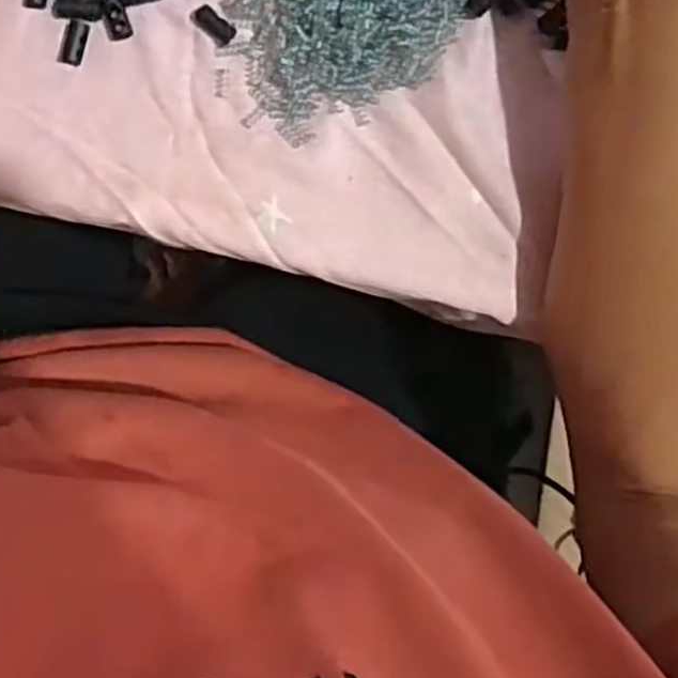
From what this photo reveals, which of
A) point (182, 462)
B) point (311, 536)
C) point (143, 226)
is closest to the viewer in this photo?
point (311, 536)

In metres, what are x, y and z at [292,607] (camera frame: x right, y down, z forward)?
(-0.015, 0.081, 0.270)

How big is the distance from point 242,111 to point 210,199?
0.042m

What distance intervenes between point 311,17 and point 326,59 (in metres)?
0.019

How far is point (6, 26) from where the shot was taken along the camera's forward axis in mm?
345

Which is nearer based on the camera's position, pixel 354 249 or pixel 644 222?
pixel 644 222

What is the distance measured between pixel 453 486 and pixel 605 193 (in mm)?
131

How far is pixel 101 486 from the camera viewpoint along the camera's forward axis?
30.7 cm

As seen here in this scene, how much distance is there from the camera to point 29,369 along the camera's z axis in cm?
38.4

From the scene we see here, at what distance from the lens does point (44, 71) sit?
1.149 ft

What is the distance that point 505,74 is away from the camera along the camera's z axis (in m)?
0.363

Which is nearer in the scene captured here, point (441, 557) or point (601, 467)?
point (441, 557)

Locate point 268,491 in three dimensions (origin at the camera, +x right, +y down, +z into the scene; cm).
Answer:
(-2.7, 5.5, 31.8)

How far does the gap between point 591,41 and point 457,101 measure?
0.215 ft

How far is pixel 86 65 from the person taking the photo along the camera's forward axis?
1.152ft

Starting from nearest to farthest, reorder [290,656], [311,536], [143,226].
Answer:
[290,656] → [311,536] → [143,226]

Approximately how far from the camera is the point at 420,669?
0.831 feet

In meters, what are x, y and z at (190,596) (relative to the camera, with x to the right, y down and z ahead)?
(-0.046, 0.077, 0.265)

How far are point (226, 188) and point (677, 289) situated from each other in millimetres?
189

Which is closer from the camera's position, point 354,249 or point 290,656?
point 290,656

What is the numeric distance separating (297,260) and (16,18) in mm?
163

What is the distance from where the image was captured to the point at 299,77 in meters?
0.352

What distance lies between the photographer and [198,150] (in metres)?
0.360
